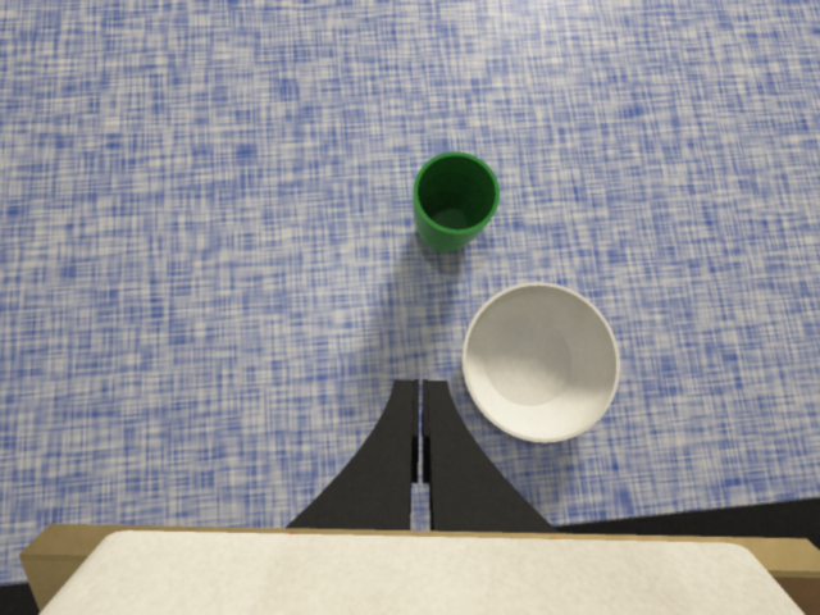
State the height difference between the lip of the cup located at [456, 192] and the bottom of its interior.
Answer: Roughly 6.1 cm.
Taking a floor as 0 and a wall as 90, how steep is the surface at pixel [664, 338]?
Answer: Roughly 0°.
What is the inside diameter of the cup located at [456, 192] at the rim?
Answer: Roughly 4.8 cm.
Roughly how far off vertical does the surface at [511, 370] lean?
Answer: Roughly 90°.
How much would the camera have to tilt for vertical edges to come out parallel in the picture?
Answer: Roughly 81°.
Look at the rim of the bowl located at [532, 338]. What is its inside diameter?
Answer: Roughly 9.8 cm.
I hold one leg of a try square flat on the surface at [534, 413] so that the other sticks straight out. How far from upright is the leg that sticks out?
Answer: Roughly 35°.
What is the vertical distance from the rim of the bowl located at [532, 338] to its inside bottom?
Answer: Roughly 2.8 cm.
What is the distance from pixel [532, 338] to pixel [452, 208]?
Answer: Roughly 11.3 cm.
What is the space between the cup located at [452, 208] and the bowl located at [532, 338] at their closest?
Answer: Roughly 3.9 cm.
